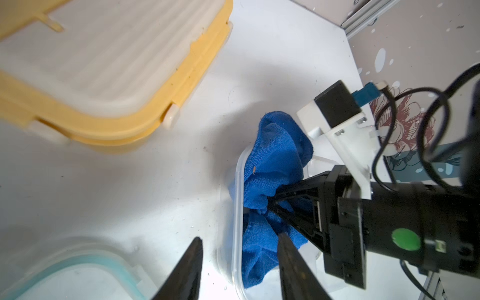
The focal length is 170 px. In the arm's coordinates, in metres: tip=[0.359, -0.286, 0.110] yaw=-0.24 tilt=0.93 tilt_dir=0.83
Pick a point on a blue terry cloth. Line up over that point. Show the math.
Blue terry cloth: at (282, 152)
Spot straight below the gripper: (188, 226)
Error right in the image: about 0.067 m
Error up in the image: about 0.065 m
Image right, in the arm's axes = (cos(yaw), sin(yaw)) = (cos(-0.24), sin(-0.24)) = (0.971, -0.238)
Image up, in the arm's axes = (-sin(yaw), cos(yaw)) = (0.238, 0.971)
Move = error right * image right + error up * image up = 0.067 * (0.971, -0.238) + 0.065 * (0.238, 0.971) = (0.081, 0.047) m
Goal = tip + move = (0.359, -0.286) + (0.081, 0.047) = (0.440, -0.239) m
Length of the move = sqrt(0.081^2 + 0.047^2) = 0.094 m
Lined up before moving (within 0.02 m)? 0.094 >= 0.02, so no
